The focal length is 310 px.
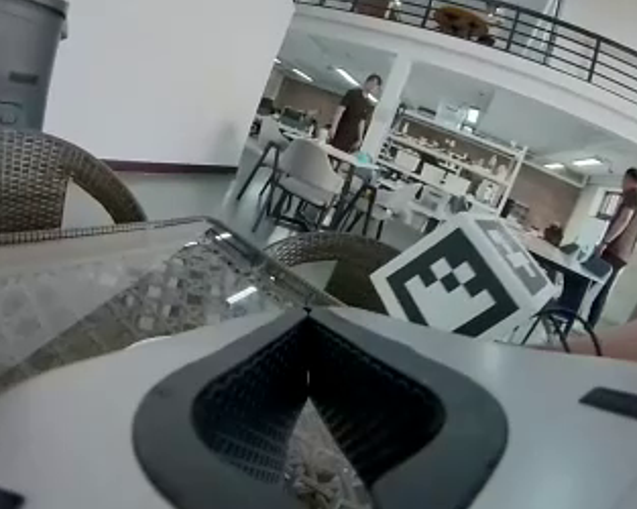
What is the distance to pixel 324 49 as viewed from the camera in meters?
4.811

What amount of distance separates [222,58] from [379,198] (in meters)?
1.808

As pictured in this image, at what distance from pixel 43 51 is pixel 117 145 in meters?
1.285

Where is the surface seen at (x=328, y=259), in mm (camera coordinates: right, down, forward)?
(28, 15, 857)

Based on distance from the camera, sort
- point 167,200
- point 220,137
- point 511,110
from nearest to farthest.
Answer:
point 167,200 < point 220,137 < point 511,110

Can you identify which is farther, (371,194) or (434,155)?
(434,155)

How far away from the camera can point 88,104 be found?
59.49 inches

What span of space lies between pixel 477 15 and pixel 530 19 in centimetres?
85.6

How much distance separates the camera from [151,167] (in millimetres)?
2298

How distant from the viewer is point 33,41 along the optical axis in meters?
0.637

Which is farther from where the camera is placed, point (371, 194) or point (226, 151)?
point (226, 151)

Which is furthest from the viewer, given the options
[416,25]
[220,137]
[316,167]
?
[416,25]

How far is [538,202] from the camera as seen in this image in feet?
19.803

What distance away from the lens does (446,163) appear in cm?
417.3

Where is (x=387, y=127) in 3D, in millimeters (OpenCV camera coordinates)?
(1032, -1801, 4124)

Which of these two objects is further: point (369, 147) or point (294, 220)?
point (369, 147)

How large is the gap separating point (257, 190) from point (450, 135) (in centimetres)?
301.6

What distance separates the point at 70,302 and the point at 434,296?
35.4 centimetres

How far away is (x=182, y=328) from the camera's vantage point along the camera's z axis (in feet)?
1.169

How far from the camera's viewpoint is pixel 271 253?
0.789 metres

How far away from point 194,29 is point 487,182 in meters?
4.068

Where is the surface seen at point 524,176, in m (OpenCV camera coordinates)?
(4.579, -1.486, 5.991)

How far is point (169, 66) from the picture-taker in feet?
5.990
